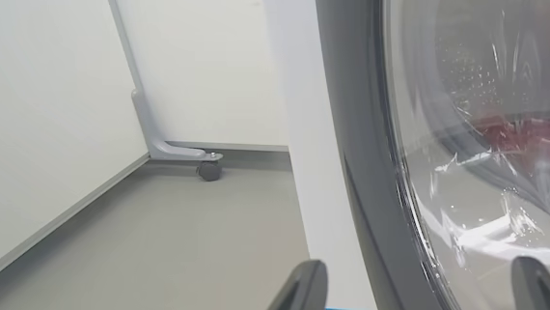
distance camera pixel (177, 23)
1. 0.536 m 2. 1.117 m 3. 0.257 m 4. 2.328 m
2. 1.117 m
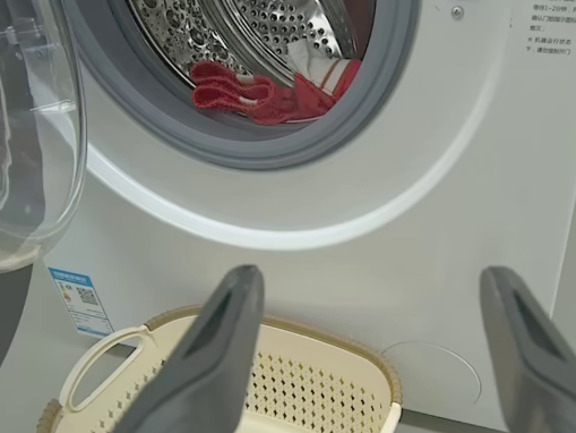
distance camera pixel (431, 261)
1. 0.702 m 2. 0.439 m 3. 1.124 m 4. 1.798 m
2. 0.439 m
